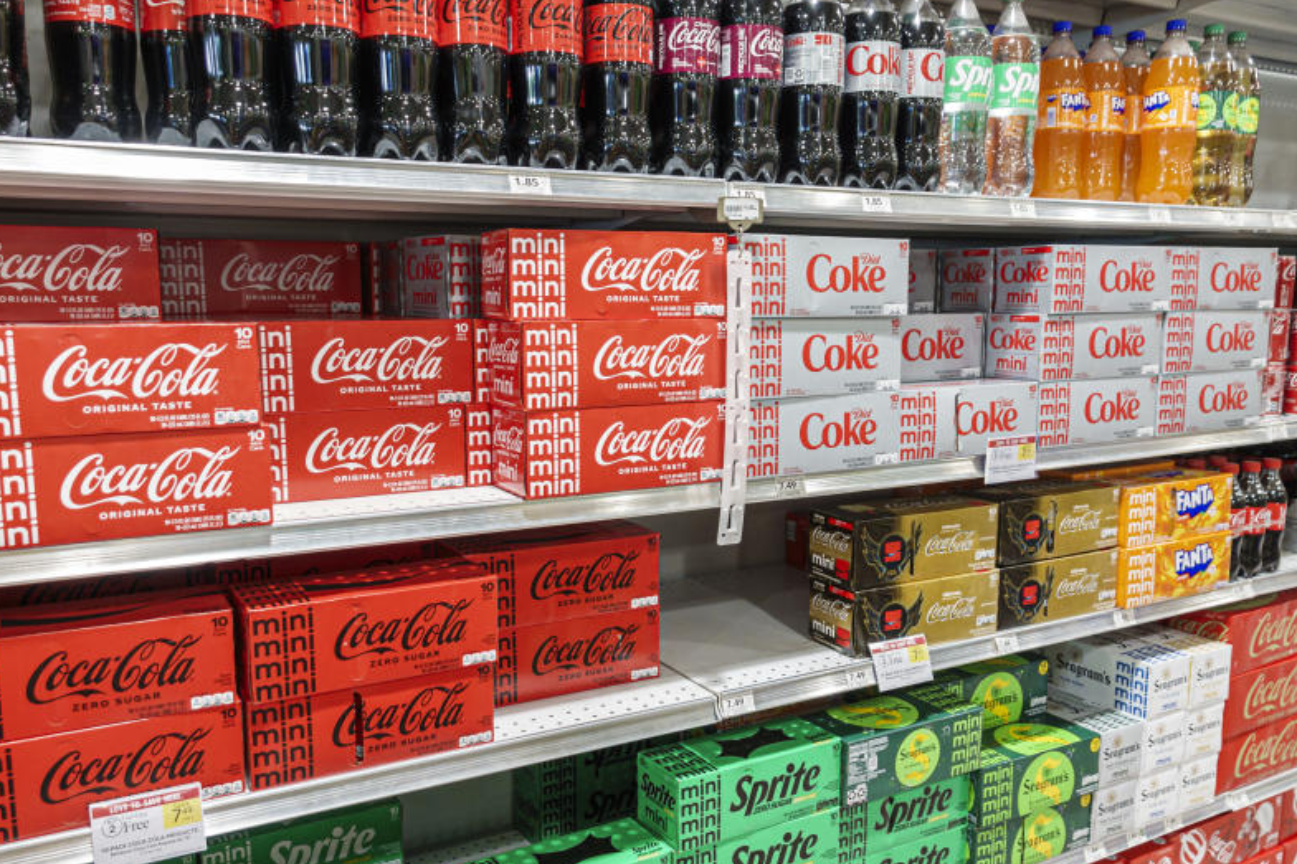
The span of the fanta bottle seen at column 1168, row 119 along its longest direction is 28 centimetres.
The fanta bottle seen at column 1168, row 119 is roughly 8 centimetres across.
From where the picture was taken, the red cardboard box seen at column 70, row 666 is about 117 centimetres away.
